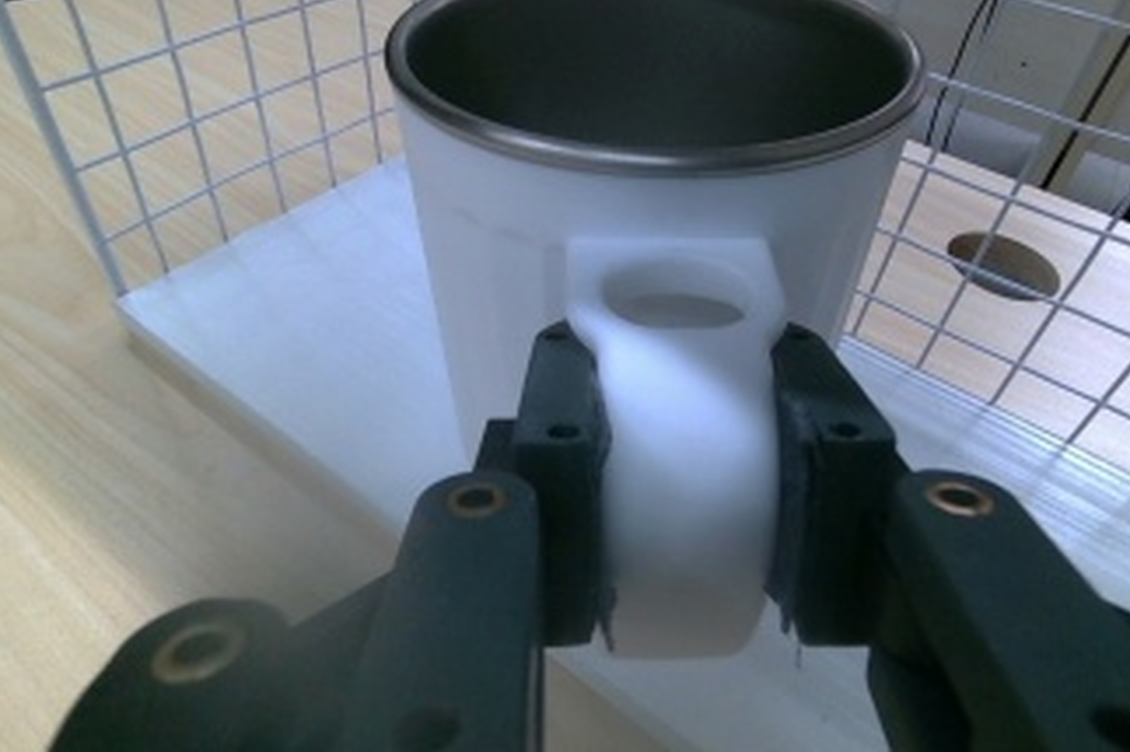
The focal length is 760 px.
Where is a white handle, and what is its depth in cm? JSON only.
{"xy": [704, 508], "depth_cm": 7.7}
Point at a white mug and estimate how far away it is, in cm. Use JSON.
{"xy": [659, 106], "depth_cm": 18.6}
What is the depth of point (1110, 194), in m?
1.466
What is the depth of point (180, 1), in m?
0.477
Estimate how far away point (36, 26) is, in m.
0.437
